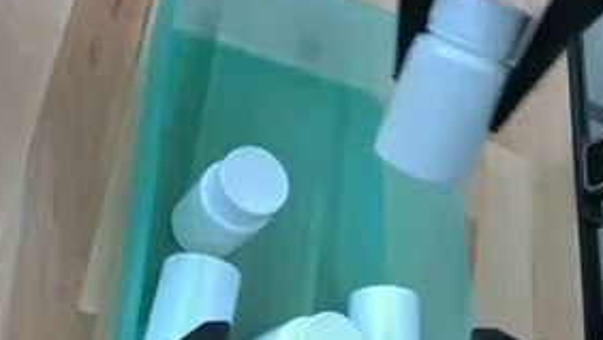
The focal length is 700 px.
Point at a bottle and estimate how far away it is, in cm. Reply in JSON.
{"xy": [433, 131], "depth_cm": 26.2}
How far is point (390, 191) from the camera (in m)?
0.47
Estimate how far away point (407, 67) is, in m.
0.26
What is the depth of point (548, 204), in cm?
54.1
